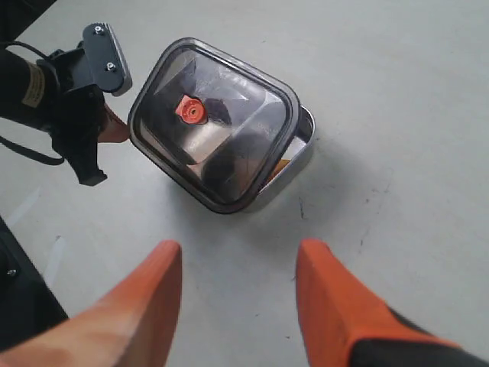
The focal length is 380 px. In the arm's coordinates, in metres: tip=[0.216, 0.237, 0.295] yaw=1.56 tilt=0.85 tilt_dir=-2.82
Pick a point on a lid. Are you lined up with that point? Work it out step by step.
Lid: pixel (215, 121)
Spot straight below the gripper: (341, 321)
Error right in the image ≈ -0.124 m
Error up in the image ≈ 0.224 m
Image right, in the arm's axes = (cos(yaw), sin(yaw)) = (cos(1.56), sin(1.56)) = (0.011, 1.000)
Image up, in the arm's axes = (-sin(yaw), cos(yaw)) = (-1.000, 0.011)
Move = error right × image right + error up × image up = -0.124 × (0.011, 1.000) + 0.224 × (-1.000, 0.011) = (-0.225, -0.122) m
Target = tip + move = (0.216, 0.237) + (-0.225, -0.122) = (-0.009, 0.115) m
Distance to move = √((-0.225)² + (-0.122)²) = 0.256 m
Lined up (within 0.02 m)? 0.256 ≥ 0.02, so no
